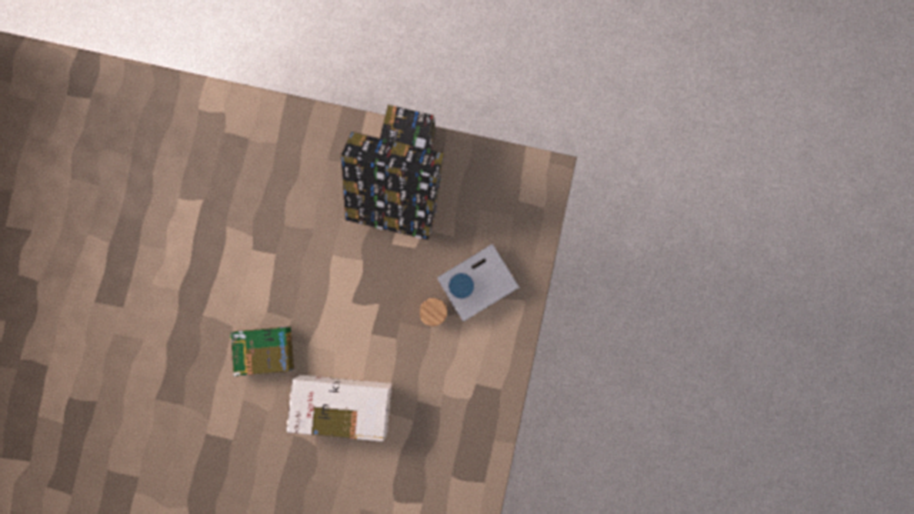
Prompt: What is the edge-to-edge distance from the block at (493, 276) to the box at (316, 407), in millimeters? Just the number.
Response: 127

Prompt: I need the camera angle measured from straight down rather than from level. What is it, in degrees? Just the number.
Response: 3

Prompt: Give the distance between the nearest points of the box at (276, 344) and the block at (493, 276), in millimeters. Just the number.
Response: 207

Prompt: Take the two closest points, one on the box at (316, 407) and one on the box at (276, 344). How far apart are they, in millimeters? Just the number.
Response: 12

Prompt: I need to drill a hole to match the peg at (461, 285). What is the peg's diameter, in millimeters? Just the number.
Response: 34

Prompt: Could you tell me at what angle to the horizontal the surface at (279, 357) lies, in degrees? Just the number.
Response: 0

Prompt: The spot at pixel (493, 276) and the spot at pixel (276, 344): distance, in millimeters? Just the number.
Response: 297

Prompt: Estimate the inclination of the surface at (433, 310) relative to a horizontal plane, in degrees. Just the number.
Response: 0

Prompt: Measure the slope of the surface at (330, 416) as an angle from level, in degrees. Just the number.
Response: 0

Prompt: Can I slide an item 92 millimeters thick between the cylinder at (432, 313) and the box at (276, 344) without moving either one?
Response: Yes.

